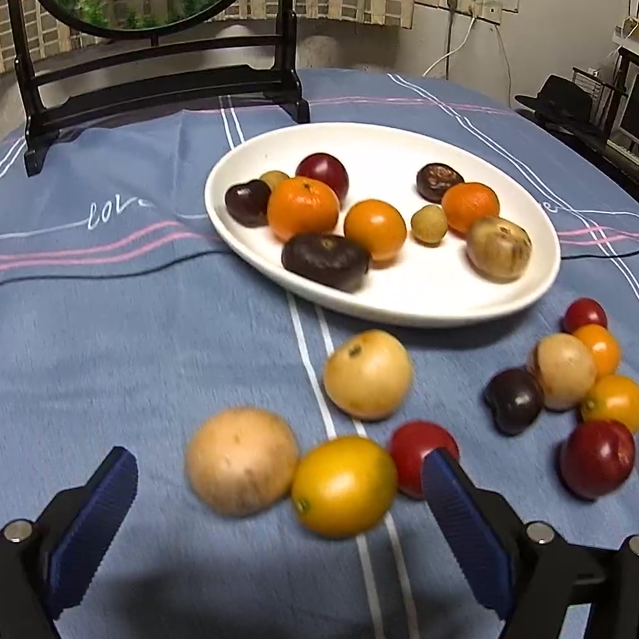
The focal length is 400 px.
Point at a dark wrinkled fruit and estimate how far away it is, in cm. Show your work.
Pixel: (326, 259)
Edges: (286, 243), (365, 273)
Apparent span = sqrt((365 - 286)^2 + (273 - 243)^2) = 85 px
Real span ≈ 4.5 cm
Depth = focal length * real span / apparent span = 400 * 4.5 / 85 = 21.2 cm
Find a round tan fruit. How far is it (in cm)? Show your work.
Pixel: (243, 455)
Edges: (190, 486), (293, 435)
Apparent span = sqrt((293 - 190)^2 + (486 - 435)^2) = 115 px
Real span ≈ 4.3 cm
Depth = focal length * real span / apparent span = 400 * 4.3 / 115 = 15.0 cm
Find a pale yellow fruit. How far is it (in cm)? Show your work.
Pixel: (369, 373)
Edges: (338, 406), (401, 343)
Apparent span = sqrt((401 - 338)^2 + (406 - 343)^2) = 89 px
Real span ≈ 3.8 cm
Depth = focal length * real span / apparent span = 400 * 3.8 / 89 = 17.1 cm
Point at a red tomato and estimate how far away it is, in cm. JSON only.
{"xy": [415, 440], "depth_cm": 14.3}
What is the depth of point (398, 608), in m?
0.121
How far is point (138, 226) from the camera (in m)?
0.260
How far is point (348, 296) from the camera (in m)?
0.181
